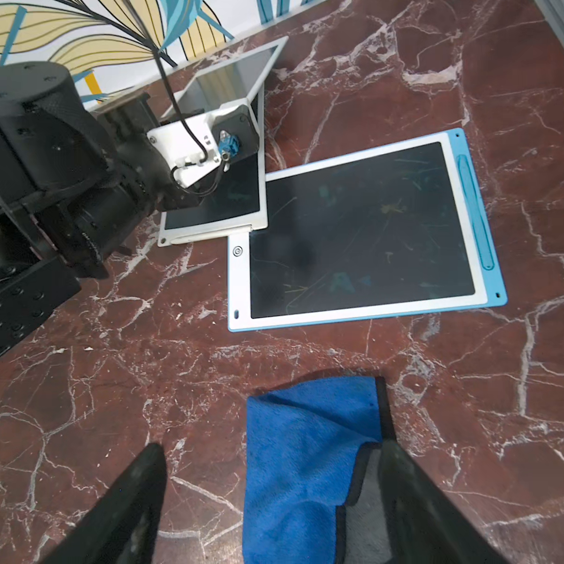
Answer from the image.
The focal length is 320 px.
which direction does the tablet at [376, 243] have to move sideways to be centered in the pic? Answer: left
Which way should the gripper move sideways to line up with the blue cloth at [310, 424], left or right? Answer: right
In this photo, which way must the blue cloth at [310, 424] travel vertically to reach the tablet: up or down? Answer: up
